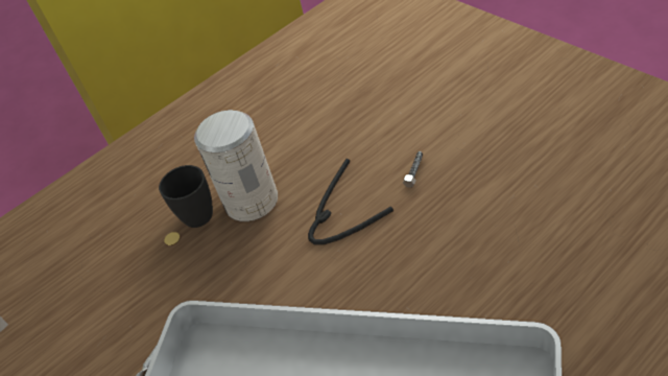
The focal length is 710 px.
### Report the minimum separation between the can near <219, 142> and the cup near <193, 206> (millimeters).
7

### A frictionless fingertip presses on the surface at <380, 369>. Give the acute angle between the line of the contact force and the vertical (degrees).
0

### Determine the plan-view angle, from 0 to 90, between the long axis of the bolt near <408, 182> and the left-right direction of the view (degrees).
69

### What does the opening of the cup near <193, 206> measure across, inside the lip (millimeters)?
50

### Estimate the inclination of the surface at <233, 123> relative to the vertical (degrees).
90

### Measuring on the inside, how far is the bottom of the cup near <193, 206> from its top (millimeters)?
58

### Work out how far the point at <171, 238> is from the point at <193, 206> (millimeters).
58

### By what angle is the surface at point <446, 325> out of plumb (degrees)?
2

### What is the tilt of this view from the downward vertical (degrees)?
44

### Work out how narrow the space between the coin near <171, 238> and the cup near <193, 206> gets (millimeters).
13

